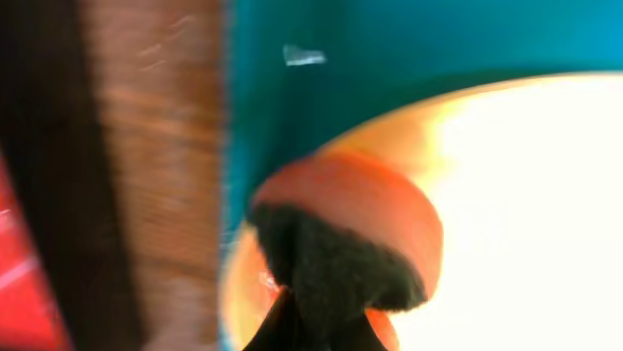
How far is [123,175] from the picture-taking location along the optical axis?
0.127 metres

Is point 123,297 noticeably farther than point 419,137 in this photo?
Yes

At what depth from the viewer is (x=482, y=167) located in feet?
0.325

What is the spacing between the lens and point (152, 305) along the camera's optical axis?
160 mm

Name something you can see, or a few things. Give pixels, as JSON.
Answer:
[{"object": "orange-and-black sponge", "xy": [339, 246]}]

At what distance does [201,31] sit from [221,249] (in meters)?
0.085

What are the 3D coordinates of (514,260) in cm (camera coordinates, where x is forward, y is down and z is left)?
(11.2, 2.9, -7.0)

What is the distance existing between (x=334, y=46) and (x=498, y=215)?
0.075m

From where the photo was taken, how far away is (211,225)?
0.439 ft

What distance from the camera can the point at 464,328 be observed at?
0.418 feet

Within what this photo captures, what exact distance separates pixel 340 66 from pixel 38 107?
0.102 m

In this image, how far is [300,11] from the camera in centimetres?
9.1

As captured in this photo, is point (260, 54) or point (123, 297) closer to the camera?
point (260, 54)

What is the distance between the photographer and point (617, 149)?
92 millimetres

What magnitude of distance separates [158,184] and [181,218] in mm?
17

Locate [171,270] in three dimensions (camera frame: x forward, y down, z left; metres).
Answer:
(0.148, 0.043, 0.063)

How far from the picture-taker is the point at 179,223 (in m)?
0.136

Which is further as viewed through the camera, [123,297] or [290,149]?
[123,297]
